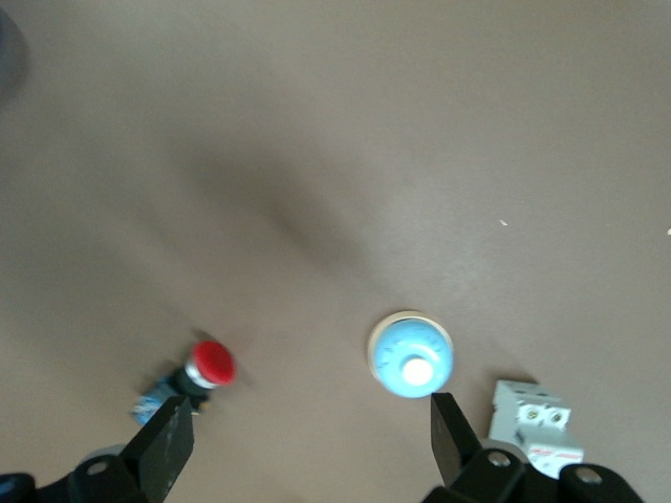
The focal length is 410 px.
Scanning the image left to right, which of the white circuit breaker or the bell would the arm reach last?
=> the white circuit breaker
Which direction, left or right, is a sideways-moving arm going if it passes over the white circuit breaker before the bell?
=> left
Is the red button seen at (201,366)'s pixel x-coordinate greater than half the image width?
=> no
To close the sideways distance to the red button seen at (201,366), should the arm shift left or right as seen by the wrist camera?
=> left
